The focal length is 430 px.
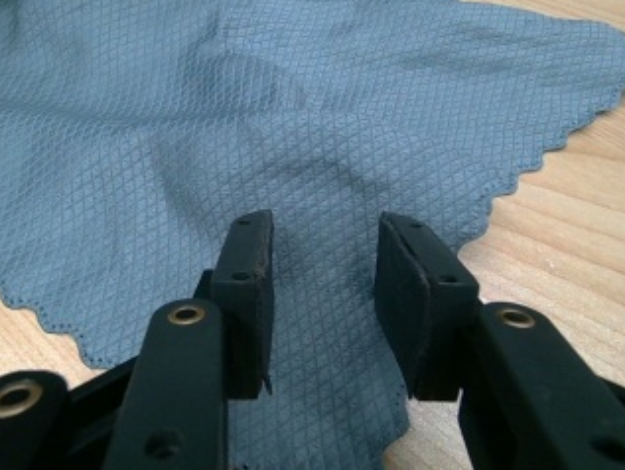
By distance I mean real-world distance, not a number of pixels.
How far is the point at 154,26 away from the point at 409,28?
0.096 meters

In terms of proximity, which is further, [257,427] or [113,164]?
[113,164]

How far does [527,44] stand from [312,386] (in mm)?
148

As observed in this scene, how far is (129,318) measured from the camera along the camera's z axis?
0.092m

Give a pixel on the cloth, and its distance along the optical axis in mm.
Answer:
[170,125], 141 mm

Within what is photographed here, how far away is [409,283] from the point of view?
79mm

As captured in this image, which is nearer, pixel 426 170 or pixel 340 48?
pixel 426 170

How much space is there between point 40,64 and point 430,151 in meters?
0.149

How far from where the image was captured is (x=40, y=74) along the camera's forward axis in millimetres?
156

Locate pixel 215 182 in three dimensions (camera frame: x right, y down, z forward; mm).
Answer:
(-27, -14, 118)

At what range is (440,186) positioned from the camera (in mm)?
111

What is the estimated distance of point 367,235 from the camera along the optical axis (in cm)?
10.5

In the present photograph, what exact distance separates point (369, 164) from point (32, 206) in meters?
0.093

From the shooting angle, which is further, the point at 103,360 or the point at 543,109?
the point at 543,109

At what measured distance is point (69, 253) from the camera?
10.0 cm

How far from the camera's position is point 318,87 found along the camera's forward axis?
15.0cm

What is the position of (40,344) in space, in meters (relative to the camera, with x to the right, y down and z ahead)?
(-0.067, 0.027, 0.101)

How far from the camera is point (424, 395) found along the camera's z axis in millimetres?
75
